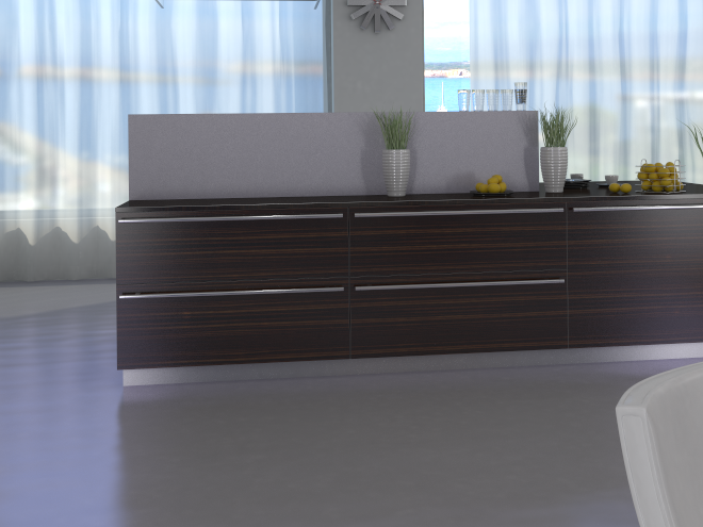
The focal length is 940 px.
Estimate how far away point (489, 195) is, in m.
4.955
